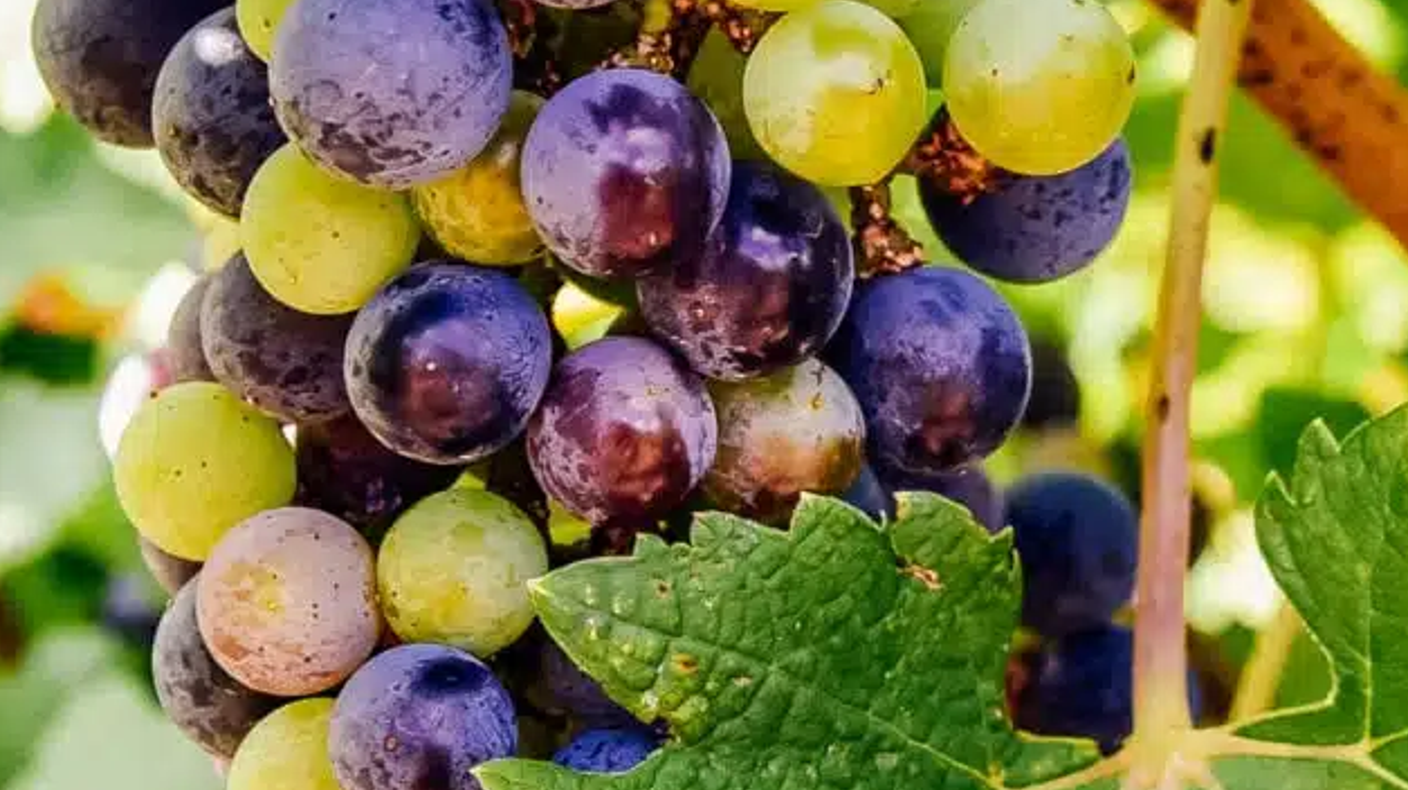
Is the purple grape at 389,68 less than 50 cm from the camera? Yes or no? yes
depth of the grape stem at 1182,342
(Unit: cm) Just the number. 33.4
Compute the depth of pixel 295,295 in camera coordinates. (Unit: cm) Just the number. 29.9
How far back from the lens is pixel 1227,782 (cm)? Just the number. 31.6
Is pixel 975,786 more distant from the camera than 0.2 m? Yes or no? yes
